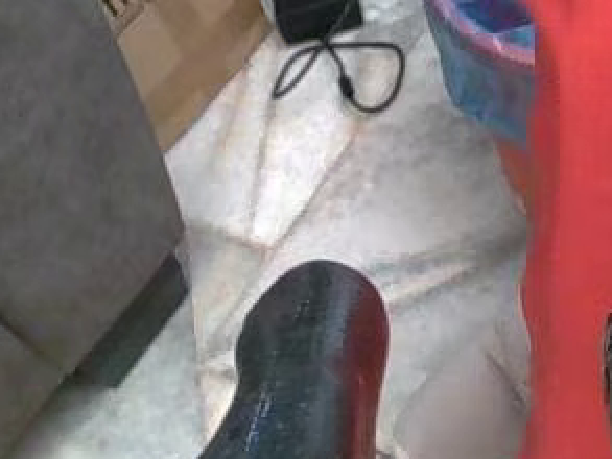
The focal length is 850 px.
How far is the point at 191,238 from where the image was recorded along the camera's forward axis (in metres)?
0.872

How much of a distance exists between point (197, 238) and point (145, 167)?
17.7 cm

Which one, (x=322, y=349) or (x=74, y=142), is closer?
(x=322, y=349)

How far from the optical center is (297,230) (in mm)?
840

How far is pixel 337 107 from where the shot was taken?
92.4cm

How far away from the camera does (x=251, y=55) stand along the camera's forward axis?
1.007 meters

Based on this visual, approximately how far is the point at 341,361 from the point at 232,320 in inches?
28.58

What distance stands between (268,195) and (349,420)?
807 millimetres

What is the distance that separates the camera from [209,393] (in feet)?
2.506

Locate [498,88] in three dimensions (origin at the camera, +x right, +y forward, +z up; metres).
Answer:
(0.134, 0.587, 0.098)

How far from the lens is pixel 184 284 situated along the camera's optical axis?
0.819 m

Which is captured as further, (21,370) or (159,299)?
(159,299)

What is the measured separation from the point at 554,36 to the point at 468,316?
478 millimetres

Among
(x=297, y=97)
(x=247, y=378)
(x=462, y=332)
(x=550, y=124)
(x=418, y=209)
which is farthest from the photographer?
(x=297, y=97)

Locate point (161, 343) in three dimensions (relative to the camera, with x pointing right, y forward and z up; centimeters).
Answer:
(-13.1, 80.7, -10.6)

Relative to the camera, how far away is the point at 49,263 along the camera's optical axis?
654 millimetres

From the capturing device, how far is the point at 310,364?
0.079m

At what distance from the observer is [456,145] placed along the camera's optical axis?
850 mm

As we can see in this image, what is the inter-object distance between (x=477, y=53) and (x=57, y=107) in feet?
0.955

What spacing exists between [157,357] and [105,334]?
67 millimetres

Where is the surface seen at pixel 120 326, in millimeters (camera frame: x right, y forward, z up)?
(-158, 759, -85)

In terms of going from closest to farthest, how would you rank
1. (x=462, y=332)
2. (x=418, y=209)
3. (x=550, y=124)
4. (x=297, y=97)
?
(x=550, y=124)
(x=462, y=332)
(x=418, y=209)
(x=297, y=97)
